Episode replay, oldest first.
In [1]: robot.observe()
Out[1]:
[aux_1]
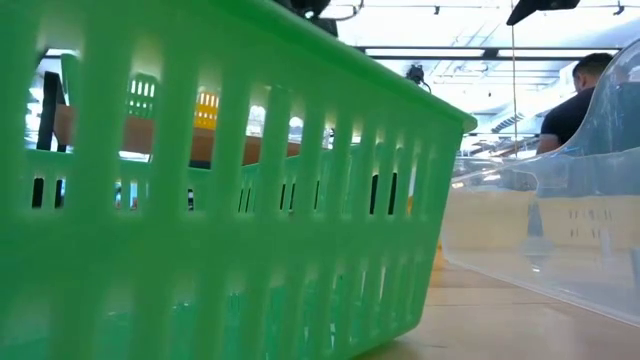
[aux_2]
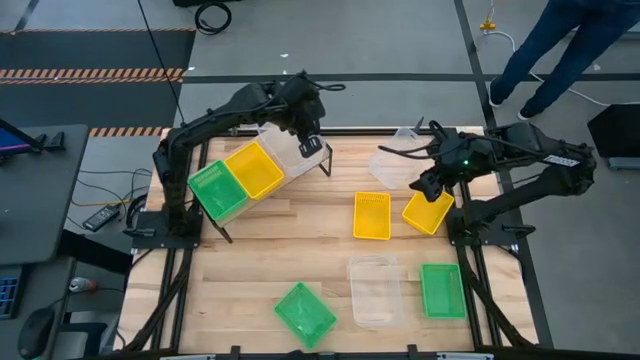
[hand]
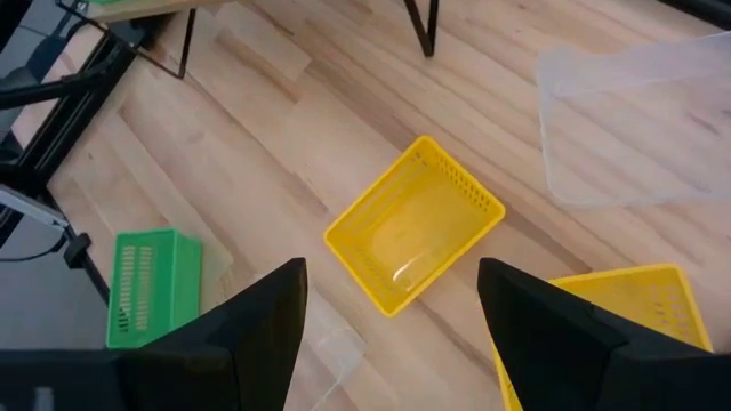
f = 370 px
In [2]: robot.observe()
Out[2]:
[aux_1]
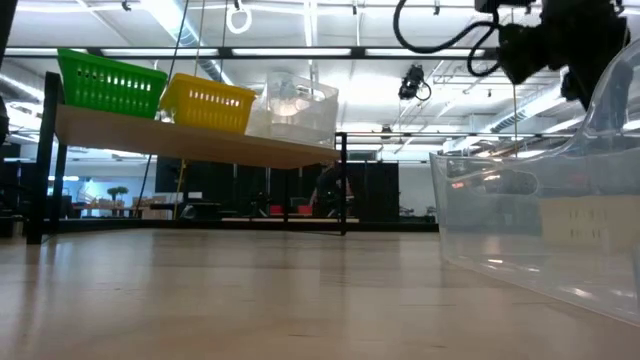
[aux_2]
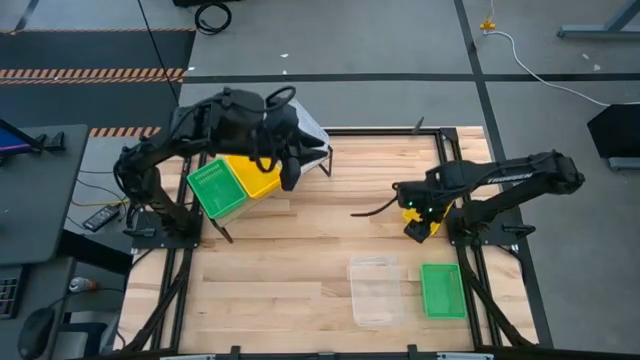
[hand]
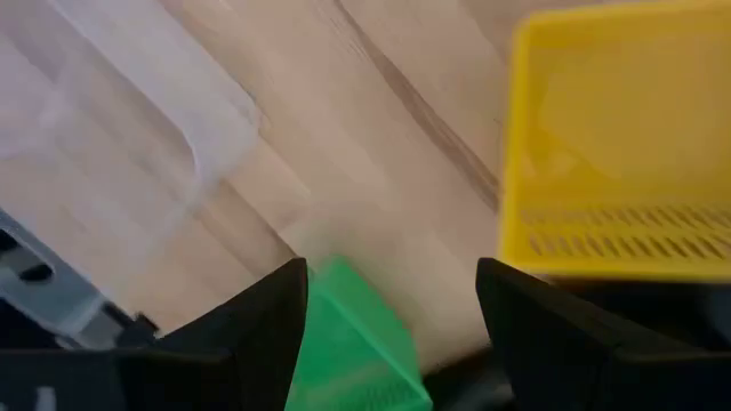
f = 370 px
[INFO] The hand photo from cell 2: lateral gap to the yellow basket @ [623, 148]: 128 mm right
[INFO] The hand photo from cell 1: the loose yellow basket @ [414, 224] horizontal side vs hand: right
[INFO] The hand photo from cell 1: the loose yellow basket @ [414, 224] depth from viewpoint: 419 mm
